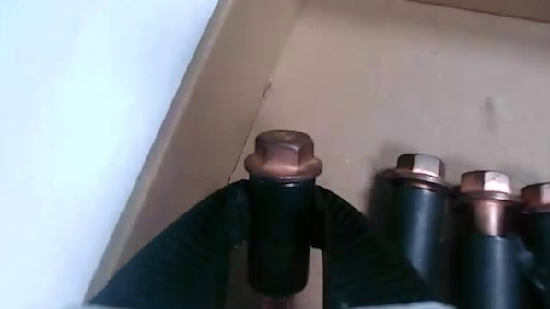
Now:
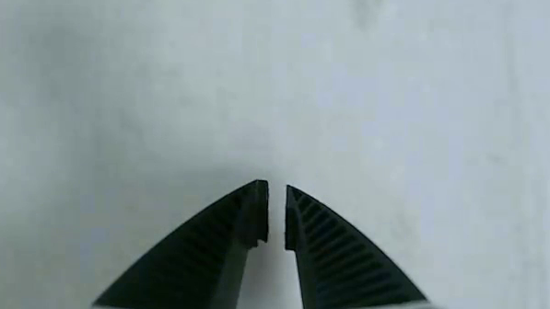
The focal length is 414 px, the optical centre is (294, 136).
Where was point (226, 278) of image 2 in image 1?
on the gripper
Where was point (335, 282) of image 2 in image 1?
on the gripper
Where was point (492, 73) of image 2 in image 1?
out of view
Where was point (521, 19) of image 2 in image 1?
out of view
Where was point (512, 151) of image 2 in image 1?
out of view
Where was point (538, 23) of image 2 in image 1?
out of view
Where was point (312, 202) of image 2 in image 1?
on the gripper
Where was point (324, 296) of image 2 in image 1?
on the gripper
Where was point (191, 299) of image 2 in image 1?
on the gripper
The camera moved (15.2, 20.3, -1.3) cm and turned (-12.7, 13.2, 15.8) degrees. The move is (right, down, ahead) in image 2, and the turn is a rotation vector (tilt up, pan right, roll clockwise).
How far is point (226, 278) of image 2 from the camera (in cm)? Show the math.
In image 1: it moves with the camera, so can't triangulate
Estimated depth ≈ 9.6 cm
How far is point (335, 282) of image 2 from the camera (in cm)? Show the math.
In image 1: it moves with the camera, so can't triangulate
Estimated depth ≈ 9.1 cm
